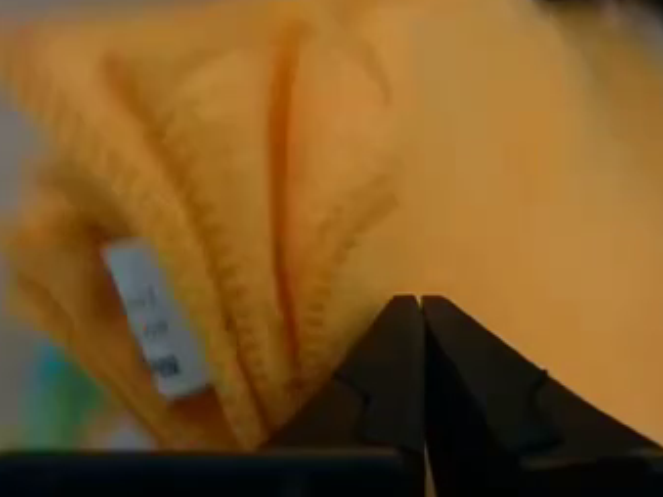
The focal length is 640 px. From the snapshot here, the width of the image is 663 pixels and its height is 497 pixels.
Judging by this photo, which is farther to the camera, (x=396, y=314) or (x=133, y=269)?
(x=133, y=269)

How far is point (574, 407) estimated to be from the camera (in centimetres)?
6.6

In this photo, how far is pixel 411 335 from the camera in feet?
0.286

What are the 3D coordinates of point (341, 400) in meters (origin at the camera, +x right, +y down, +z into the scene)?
(0.001, 0.016, 0.068)

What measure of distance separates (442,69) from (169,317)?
97 millimetres

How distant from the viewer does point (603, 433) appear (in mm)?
60

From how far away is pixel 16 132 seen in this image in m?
0.161

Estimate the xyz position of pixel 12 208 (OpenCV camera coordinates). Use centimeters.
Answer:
(-7.7, -1.0, 15.6)

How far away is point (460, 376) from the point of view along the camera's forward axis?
75 mm

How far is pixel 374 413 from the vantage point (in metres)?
0.065

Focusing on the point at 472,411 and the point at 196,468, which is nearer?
the point at 196,468

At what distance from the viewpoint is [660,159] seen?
0.186m

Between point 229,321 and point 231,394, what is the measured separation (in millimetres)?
13

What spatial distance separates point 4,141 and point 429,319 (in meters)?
0.121

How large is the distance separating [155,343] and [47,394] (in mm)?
51

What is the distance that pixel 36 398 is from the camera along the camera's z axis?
14.8 cm

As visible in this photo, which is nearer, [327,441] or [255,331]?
[327,441]

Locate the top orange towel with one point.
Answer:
(521, 196)
